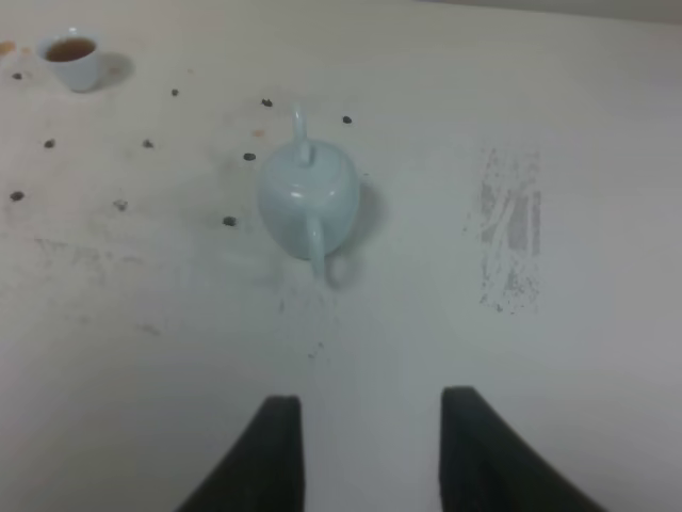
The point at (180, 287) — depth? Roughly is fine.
45 cm

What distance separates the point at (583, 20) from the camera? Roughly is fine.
66 cm

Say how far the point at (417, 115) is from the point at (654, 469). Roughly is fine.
33 cm

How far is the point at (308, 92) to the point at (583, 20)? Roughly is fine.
30 cm

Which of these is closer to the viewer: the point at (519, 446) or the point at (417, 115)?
The point at (519, 446)

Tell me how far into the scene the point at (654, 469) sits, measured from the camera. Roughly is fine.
37 cm

